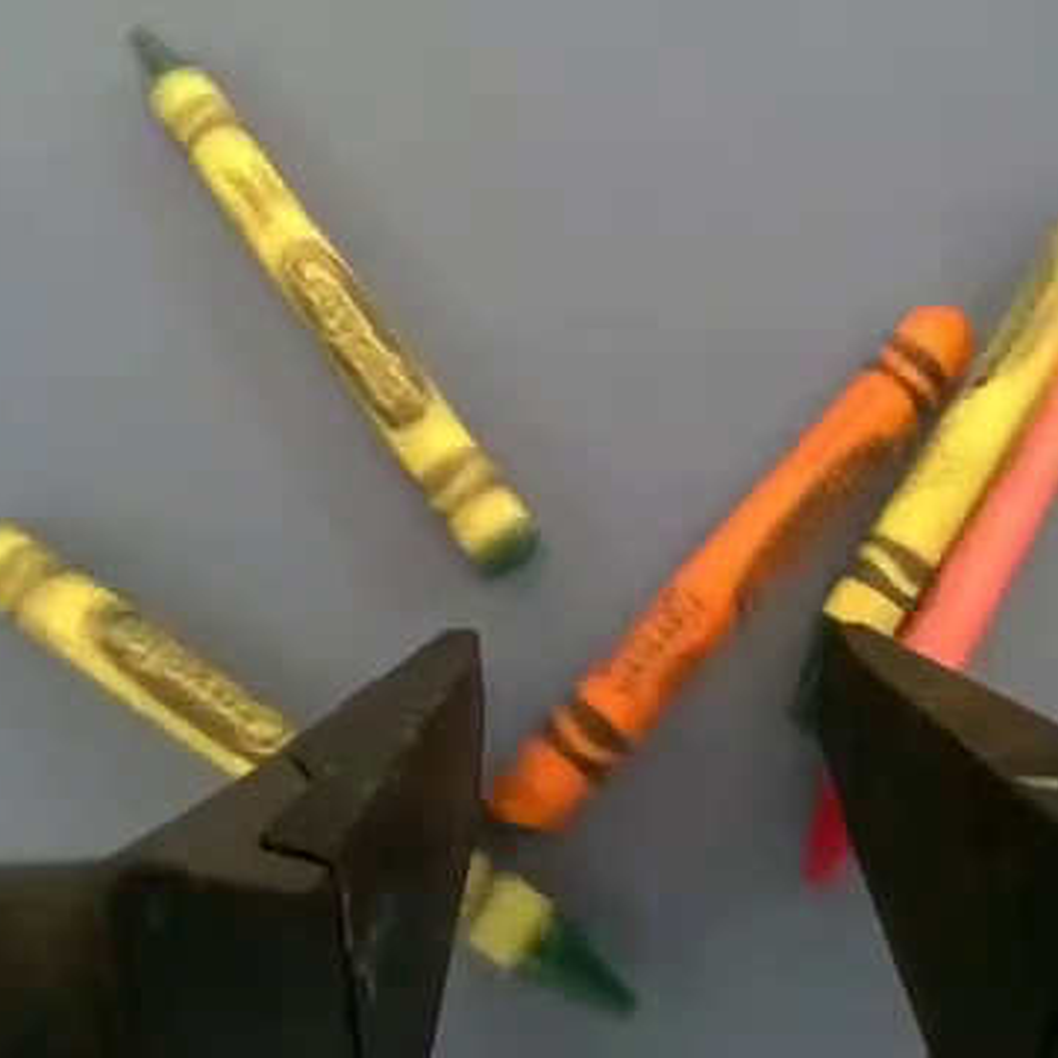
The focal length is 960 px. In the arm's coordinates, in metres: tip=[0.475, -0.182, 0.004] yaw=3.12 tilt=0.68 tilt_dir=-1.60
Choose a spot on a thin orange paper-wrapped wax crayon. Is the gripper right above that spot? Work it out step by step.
Thin orange paper-wrapped wax crayon: pixel (742, 565)
Going straight down, the gripper lands at: (656, 690)
Offset right in the image ≈ 0.011 m
Offset up in the image ≈ 0.015 m
Image right, in the arm's axes = (cos(yaw), sin(yaw)) = (cos(3.12), sin(3.12)) = (-1.000, 0.022)
Image up, in the arm's axes = (-sin(yaw), cos(yaw)) = (-0.022, -1.000)
Move = offset right × image right + offset up × image up = 0.011 × (-1.000, 0.022) + 0.015 × (-0.022, -1.000) = (-0.011, -0.015) m
New position = tip + move = (0.475, -0.182) + (-0.011, -0.015) = (0.464, -0.197) m
Distance to move = √((-0.011)² + (-0.015)²) = 0.019 m
Lined up (within 0.02 m)? 0.019 < 0.02, so yes
